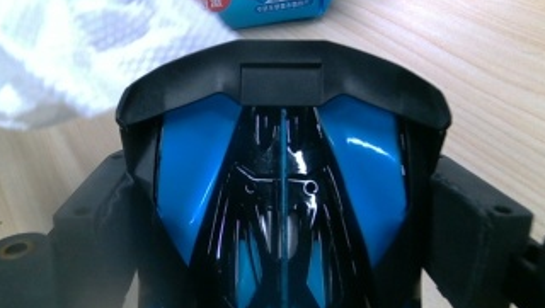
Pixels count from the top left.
[request] Which of these is closer to the viewer: the point at (94,19) or the point at (438,216)?
[reply] the point at (438,216)
[request] Does the point at (84,279) lie beyond 10 cm of the camera?
[reply] no
[request] Estimate the distance that separates the point at (63,164) and the point at (94,19).
[reply] 11.8 cm
[request] Please determine whether the point at (63,164) is closer to the camera than the point at (273,57).
[reply] no
[request] Less than 10 cm from the camera: is that where the point at (523,268) is?
[reply] yes
[request] How far does the point at (322,62) lie from the point of view of this shot?
[reply] 7.1 cm
[request] Can you measure the point at (84,279) to the point at (438,216)?
[reply] 6.8 cm
